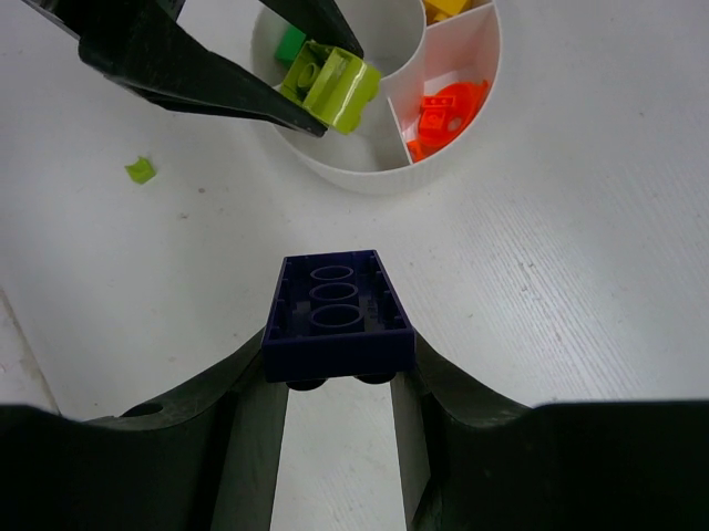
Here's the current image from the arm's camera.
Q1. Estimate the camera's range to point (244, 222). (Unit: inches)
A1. 14.2

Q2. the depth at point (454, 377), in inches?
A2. 3.6

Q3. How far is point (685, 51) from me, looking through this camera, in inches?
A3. 12.6

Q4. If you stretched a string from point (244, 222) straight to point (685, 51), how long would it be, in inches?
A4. 14.2

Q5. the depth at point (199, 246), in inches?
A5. 14.4

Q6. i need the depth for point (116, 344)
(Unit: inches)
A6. 14.7

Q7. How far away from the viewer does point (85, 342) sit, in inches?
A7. 14.9

